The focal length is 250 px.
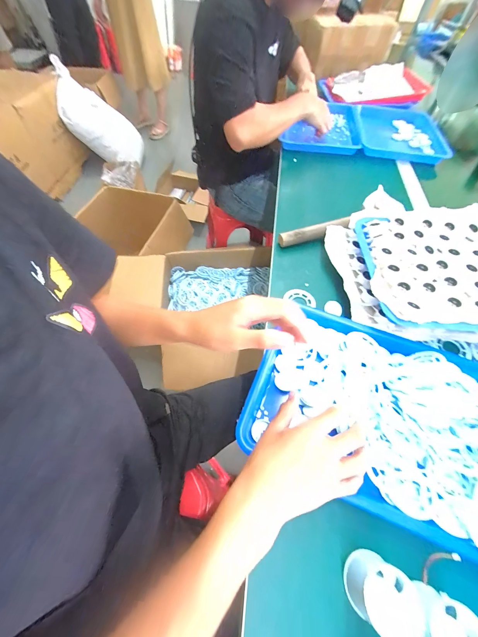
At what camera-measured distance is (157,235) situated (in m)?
1.296

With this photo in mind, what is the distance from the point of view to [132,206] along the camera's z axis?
1318 mm

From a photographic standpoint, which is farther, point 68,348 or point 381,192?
point 381,192

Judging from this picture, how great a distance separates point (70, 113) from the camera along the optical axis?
5.441ft

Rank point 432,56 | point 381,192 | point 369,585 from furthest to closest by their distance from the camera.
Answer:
1. point 432,56
2. point 381,192
3. point 369,585

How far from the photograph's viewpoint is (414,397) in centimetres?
33.4

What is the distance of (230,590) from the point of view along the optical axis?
0.222m

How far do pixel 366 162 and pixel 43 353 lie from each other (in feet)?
3.198

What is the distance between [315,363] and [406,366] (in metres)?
0.129

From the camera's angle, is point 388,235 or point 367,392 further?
point 388,235

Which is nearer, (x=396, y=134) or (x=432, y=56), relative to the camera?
(x=396, y=134)

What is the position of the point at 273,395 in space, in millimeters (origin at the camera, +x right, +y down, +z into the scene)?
(51, 115, 374)

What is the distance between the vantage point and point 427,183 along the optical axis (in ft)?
3.907

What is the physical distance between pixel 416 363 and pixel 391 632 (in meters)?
0.292

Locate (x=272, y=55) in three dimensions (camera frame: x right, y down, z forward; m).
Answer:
(0.114, -0.909, 0.863)

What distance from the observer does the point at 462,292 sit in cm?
40.0

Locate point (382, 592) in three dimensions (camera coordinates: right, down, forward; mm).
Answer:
(138, 264, 241)

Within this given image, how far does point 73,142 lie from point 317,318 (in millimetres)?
2288

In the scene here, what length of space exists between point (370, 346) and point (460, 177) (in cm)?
123.8

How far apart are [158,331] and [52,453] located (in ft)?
0.553

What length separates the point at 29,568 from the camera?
0.157m

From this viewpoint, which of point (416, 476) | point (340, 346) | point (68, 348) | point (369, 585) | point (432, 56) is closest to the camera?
point (68, 348)

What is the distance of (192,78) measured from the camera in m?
0.809
